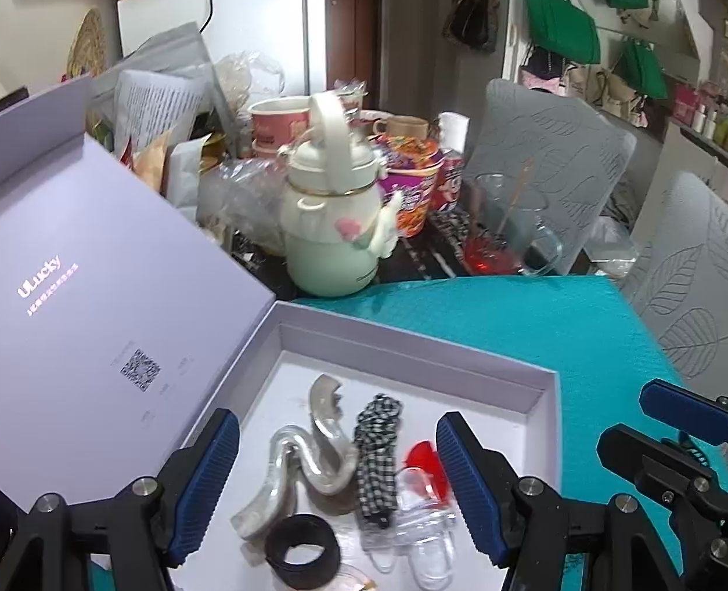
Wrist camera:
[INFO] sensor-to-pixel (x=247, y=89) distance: 51.1 cm
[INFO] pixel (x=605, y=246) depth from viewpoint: 139.9 cm
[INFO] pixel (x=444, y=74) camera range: 228.4 cm
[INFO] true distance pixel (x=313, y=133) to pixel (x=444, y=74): 262.7 cm
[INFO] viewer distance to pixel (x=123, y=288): 18.4 cm
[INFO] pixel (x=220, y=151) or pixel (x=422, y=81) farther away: Pixel (x=422, y=81)
